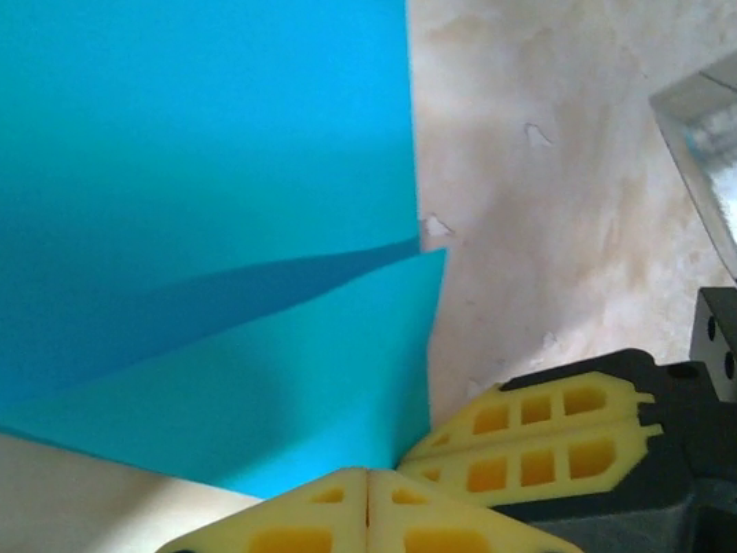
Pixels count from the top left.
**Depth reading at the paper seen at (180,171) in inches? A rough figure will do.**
3 in.

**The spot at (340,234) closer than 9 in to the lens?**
Yes.

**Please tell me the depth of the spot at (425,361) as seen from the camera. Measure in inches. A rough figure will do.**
6 in.

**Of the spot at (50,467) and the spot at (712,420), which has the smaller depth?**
The spot at (50,467).

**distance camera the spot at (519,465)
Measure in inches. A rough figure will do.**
5 in.

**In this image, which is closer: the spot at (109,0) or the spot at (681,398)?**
The spot at (109,0).

